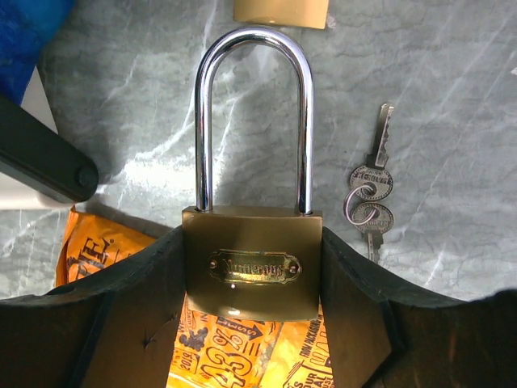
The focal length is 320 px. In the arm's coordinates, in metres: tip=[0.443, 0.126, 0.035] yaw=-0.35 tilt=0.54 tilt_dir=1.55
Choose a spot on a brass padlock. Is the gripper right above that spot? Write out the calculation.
Brass padlock: pixel (252, 259)
Going straight down, the gripper lands at: (253, 231)
Offset right in the picture ≈ 0.006 m
Offset up in the picture ≈ 0.001 m
Picture right, in the arm's axes = (cos(yaw), sin(yaw)) = (cos(-0.35), sin(-0.35)) = (0.939, -0.343)
Picture up, in the arm's axes = (-sin(yaw), cos(yaw)) = (0.343, 0.939)
Move = offset right · picture right + offset up · picture up = 0.006 · (0.939, -0.343) + 0.001 · (0.343, 0.939) = (0.006, -0.001) m
Target = tip + move = (0.443, 0.126) + (0.006, -0.001) = (0.449, 0.125) m
Length of the move = √(0.006² + (-0.001)²) = 0.006 m
Lined up (within 0.02 m)? 0.006 < 0.02, so yes
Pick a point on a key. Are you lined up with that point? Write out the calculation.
Key: pixel (383, 221)
Going straight down, the gripper lands at: (253, 231)
Offset right in the picture ≈ 0.061 m
Offset up in the picture ≈ 0.001 m
Picture right, in the arm's axes = (cos(yaw), sin(yaw)) = (cos(-0.35), sin(-0.35)) = (0.939, -0.343)
Picture up, in the arm's axes = (-sin(yaw), cos(yaw)) = (0.343, 0.939)
Move = offset right · picture right + offset up · picture up = 0.061 · (0.939, -0.343) + 0.001 · (0.343, 0.939) = (0.058, -0.020) m
Target = tip + move = (0.443, 0.126) + (0.058, -0.020) = (0.501, 0.106) m
Length of the move = √(0.058² + (-0.020)²) = 0.061 m
Lined up (within 0.02 m)? 0.061 ≥ 0.02, so no
